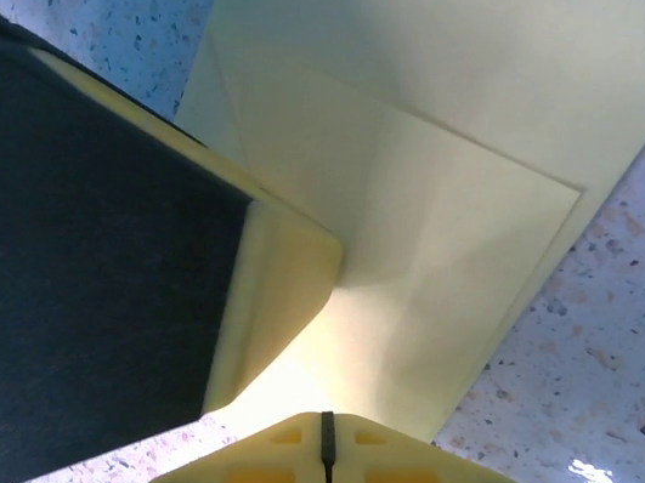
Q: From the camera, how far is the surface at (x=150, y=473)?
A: 0.15 m.
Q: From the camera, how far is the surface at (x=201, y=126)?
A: 0.12 m.
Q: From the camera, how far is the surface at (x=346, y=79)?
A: 0.10 m.
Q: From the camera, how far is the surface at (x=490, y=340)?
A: 0.10 m.
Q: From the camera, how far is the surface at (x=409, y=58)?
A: 0.10 m.
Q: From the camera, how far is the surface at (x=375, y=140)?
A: 0.10 m.
